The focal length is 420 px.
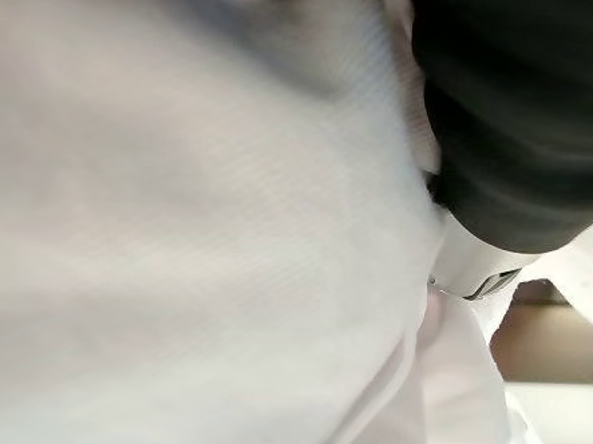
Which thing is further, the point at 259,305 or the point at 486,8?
the point at 259,305

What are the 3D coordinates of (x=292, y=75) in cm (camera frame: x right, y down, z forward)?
(0.0, -2.3, 6.5)

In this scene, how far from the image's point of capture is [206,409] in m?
0.079

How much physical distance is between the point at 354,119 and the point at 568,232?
0.148ft

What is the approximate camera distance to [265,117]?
0.064m

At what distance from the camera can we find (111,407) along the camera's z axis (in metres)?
0.073

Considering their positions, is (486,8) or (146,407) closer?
(486,8)

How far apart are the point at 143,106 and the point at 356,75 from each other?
3.3cm

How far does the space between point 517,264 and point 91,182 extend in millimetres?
88

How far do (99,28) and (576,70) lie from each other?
6.3 cm

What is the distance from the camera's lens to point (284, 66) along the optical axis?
64mm

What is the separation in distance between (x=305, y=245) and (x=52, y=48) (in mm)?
46

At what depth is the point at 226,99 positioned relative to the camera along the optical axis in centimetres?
6.3

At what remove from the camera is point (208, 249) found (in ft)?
0.223

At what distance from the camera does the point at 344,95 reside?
6.8cm

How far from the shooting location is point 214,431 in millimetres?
82

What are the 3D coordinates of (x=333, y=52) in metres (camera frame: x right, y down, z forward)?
(0.006, -0.027, 0.066)

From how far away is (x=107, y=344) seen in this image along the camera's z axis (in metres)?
0.069

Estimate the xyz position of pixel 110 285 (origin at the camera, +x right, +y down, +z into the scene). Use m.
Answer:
(-0.028, 0.010, 0.067)
